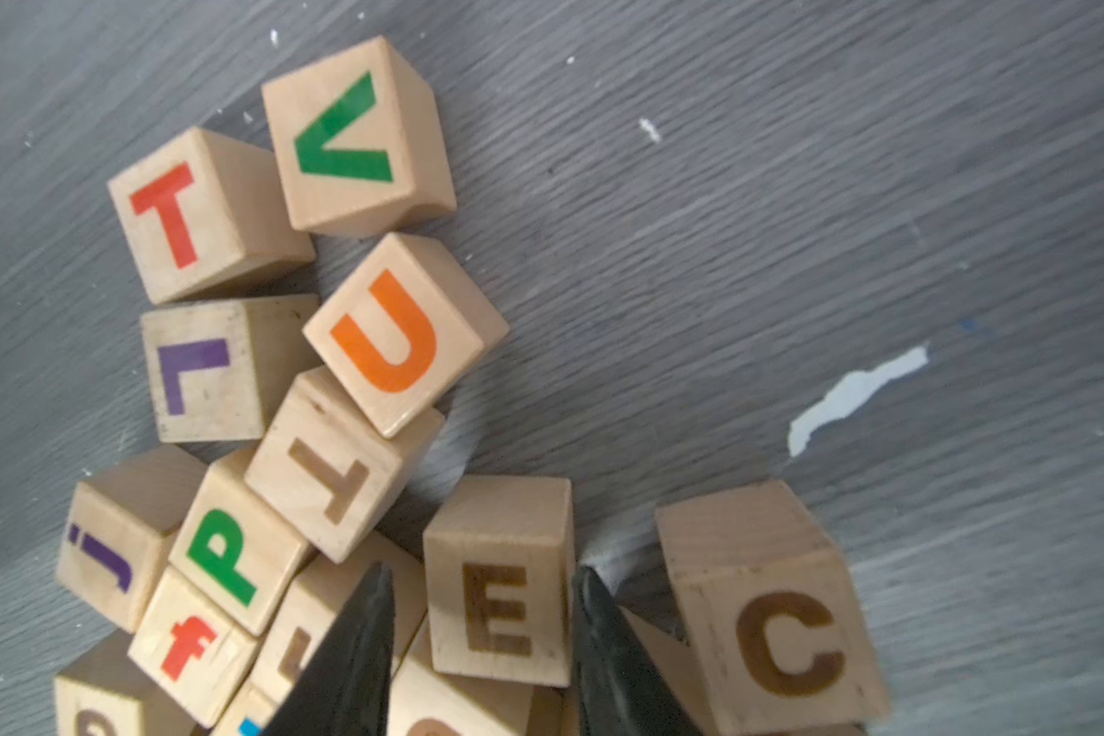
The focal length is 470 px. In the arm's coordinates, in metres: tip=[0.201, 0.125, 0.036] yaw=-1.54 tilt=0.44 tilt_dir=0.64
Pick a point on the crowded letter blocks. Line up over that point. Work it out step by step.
Crowded letter blocks: pixel (226, 366)
Spot straight below the gripper: (508, 585)
Offset right in the image ≈ -0.065 m
Offset up in the image ≈ 0.039 m
Image right, in the arm's axes = (cos(yaw), sin(yaw)) = (cos(-1.54), sin(-1.54)) = (0.031, -1.000)
Image up, in the arm's axes = (-sin(yaw), cos(yaw)) = (1.000, 0.031)
Move = offset right · image right + offset up · image up = -0.065 · (0.031, -1.000) + 0.039 · (1.000, 0.031) = (0.037, 0.066) m
Goal = tip + move = (0.201, 0.125) + (0.037, 0.066) = (0.238, 0.191) m
Distance to move = √(0.037² + 0.066²) = 0.076 m
Lined up before moving (within 0.02 m)? 0.076 ≥ 0.02, so no
